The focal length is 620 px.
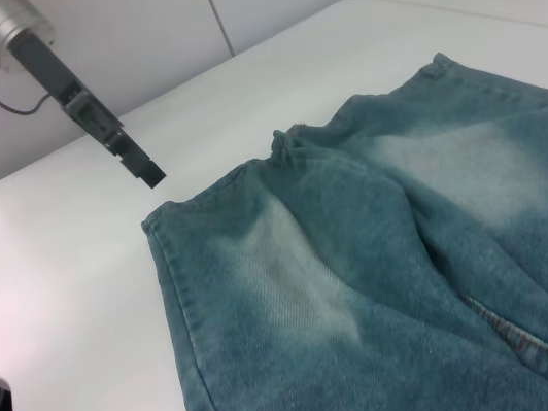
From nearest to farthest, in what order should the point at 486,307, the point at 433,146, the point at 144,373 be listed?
the point at 486,307 → the point at 144,373 → the point at 433,146

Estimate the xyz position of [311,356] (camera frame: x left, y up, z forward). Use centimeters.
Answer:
(-2.2, -8.8, 36.2)

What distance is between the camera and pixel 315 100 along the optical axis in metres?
0.659

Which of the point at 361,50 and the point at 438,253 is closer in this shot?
the point at 438,253

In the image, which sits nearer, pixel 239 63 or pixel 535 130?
pixel 535 130

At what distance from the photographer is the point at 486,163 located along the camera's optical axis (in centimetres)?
45.1

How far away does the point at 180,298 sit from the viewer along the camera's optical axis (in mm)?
457

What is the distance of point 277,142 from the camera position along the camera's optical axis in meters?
0.555

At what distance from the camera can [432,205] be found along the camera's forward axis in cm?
42.0

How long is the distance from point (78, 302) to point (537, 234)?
0.347 meters

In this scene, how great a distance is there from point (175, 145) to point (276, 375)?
1.292ft

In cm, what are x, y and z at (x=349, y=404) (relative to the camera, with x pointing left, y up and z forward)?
(-3.9, -10.3, 32.6)

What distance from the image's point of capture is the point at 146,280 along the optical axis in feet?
1.628

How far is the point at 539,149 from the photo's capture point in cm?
44.0

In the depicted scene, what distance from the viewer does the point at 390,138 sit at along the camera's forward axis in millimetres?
526

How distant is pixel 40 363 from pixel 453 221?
31.1 centimetres

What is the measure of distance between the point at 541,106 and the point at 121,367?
363 millimetres

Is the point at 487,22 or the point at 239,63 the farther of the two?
the point at 239,63

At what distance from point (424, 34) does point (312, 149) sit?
26.1 centimetres

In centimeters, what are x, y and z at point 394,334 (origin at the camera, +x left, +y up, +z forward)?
(-6.5, -7.0, 34.2)

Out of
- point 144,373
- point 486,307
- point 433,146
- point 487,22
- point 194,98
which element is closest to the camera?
point 486,307

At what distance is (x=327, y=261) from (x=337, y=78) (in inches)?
12.38

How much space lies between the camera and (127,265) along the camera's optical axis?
0.527m
